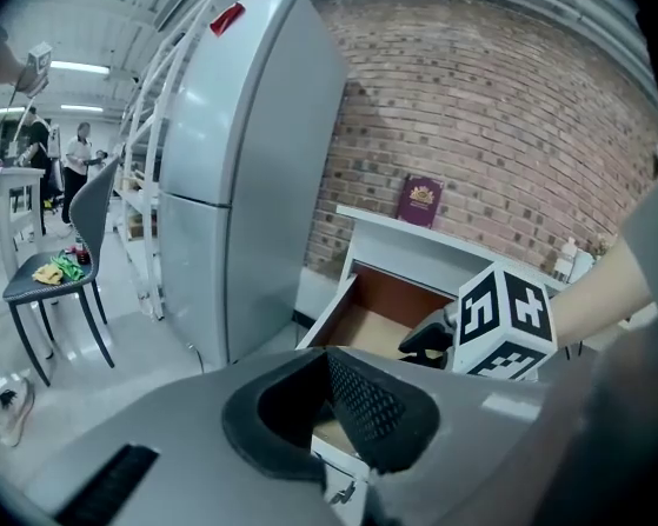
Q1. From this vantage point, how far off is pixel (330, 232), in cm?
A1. 94.2 cm.

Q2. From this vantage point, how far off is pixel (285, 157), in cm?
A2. 55.3 cm.

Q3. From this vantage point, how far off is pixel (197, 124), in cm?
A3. 38.0 cm.

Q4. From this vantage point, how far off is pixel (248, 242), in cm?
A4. 55.6 cm.

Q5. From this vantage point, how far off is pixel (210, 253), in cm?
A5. 44.7 cm.

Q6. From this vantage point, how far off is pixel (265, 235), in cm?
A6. 62.0 cm.

